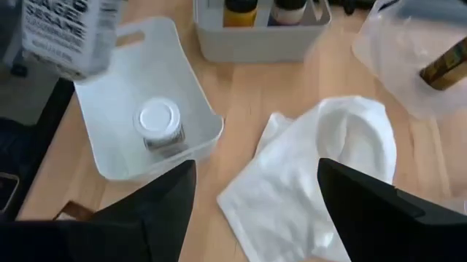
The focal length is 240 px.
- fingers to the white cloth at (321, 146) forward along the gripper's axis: 0.196 m.
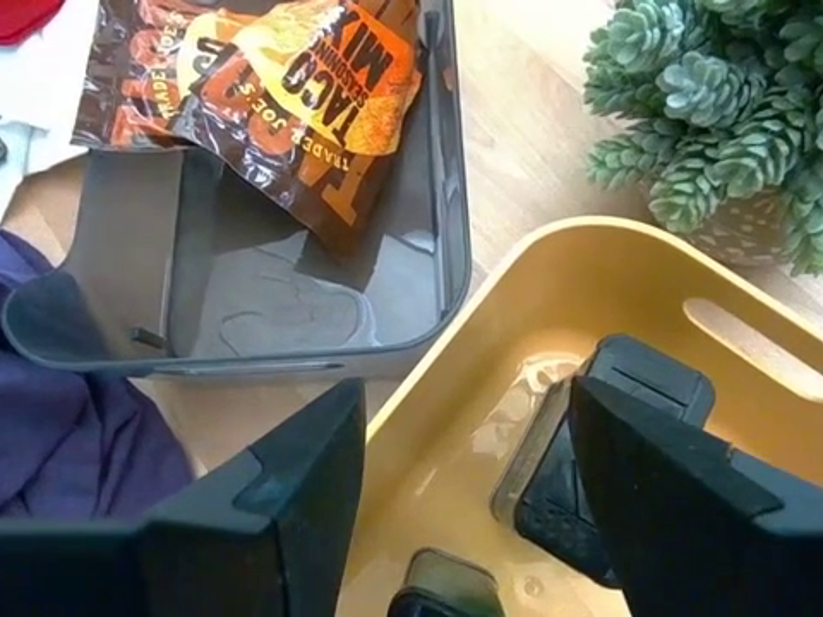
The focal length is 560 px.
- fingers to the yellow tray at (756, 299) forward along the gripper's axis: 0.047 m.
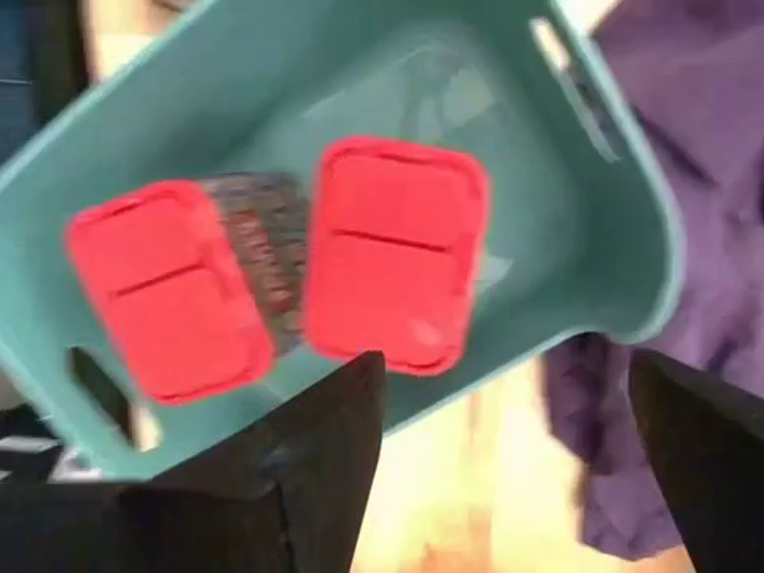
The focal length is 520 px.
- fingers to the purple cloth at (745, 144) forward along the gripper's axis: 0.065 m.
